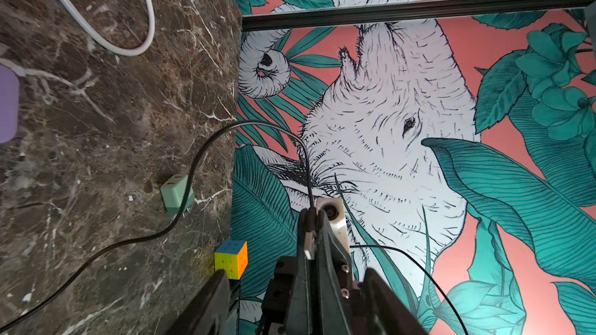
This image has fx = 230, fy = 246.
What's the approach distance from the fingertips to the teal plug (cm)? Just the number. 21.1
Where does the teal plug sit laterally compared with the fingertips (cm)? Just the number. Count right as positive. -17.7
